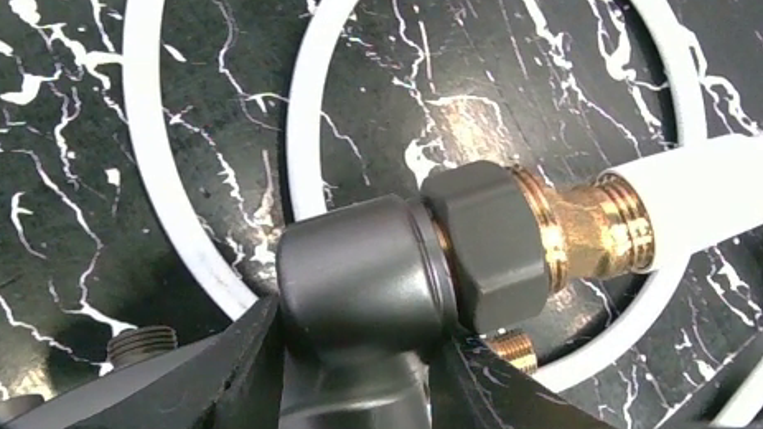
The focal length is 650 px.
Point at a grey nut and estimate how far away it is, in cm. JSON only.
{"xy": [477, 203], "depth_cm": 10.8}
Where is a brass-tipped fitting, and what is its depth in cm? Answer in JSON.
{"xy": [597, 233], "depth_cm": 11.7}
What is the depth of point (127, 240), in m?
0.268
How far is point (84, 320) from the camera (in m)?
0.262
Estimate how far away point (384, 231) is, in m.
0.108
